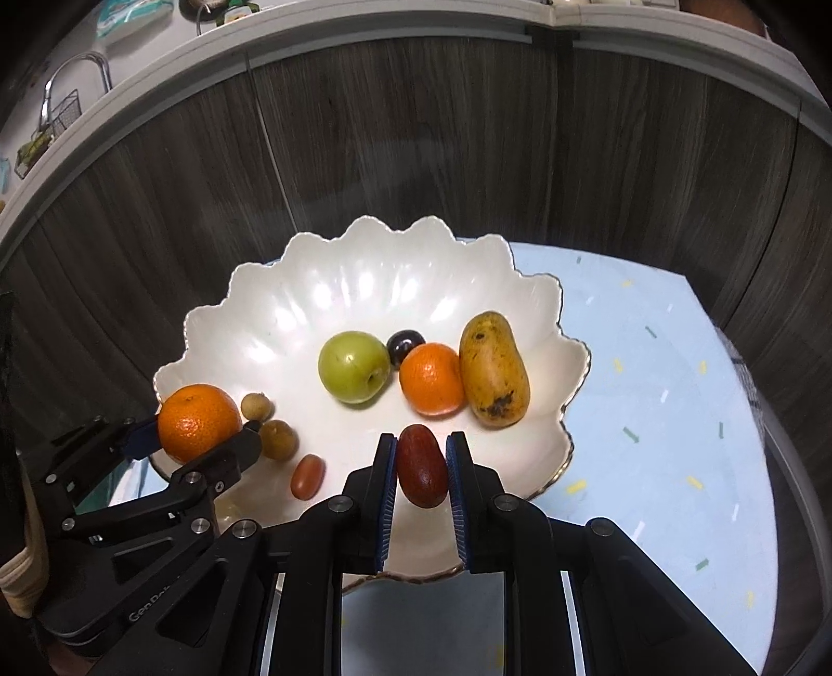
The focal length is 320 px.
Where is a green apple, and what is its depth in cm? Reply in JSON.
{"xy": [354, 367], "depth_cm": 19.5}
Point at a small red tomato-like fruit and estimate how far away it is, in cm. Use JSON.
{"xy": [308, 475], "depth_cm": 17.8}
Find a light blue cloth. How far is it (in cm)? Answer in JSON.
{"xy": [650, 391], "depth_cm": 20.7}
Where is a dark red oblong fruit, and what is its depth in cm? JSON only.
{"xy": [421, 465], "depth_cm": 10.8}
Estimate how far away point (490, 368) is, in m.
0.172
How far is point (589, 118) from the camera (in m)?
0.329
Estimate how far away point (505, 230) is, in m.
0.536
